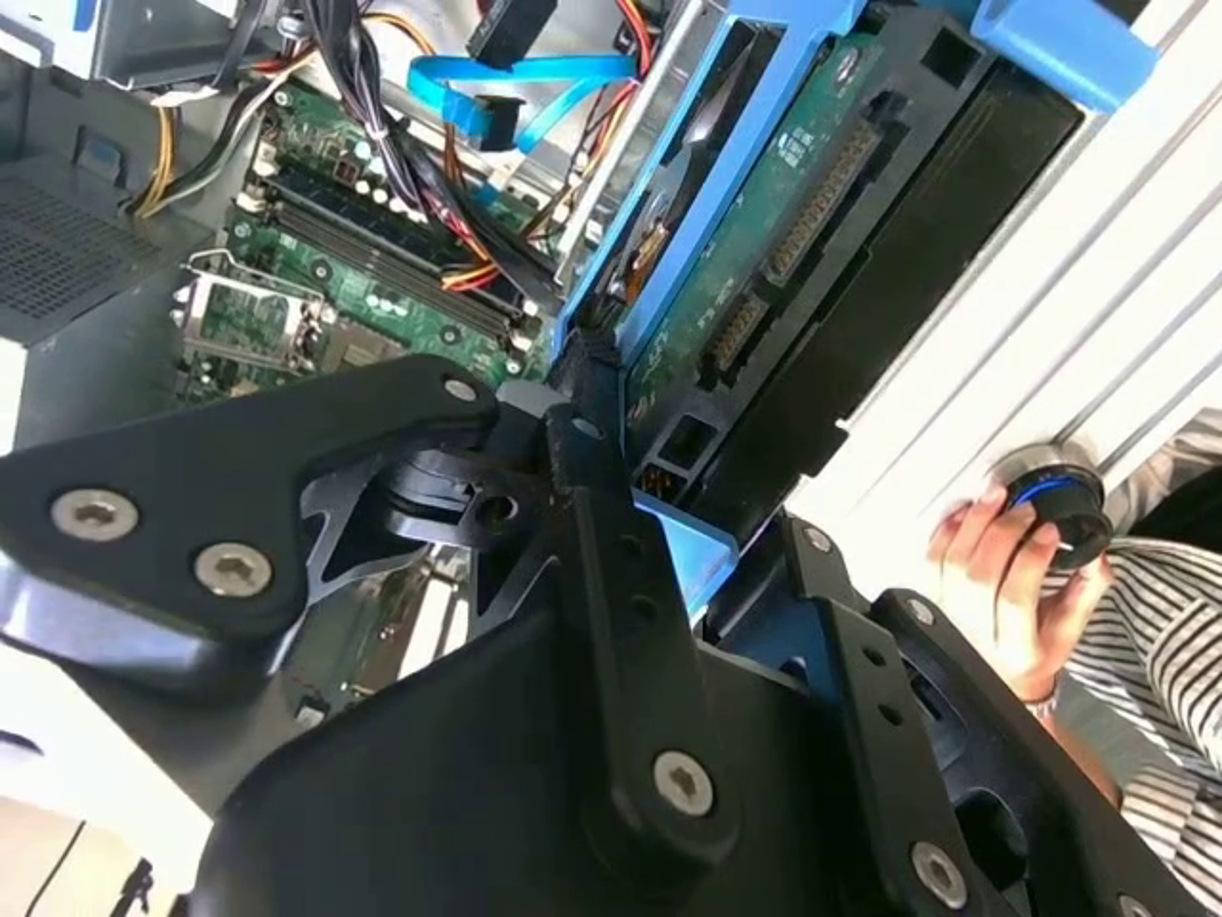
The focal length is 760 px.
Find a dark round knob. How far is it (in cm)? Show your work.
Location: (1051, 501)
Opposite edges: (1019, 448), (1099, 553)
Apparent span = sqrt((1099 - 1019)^2 + (553 - 448)^2) = 132 px
Physical span: about 7.6 cm
Distance = focal length * physical span / apparent span = 760 * 7.6 / 132 = 43.8 cm
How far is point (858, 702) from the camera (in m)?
0.08
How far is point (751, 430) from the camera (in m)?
0.12
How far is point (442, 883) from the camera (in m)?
0.05
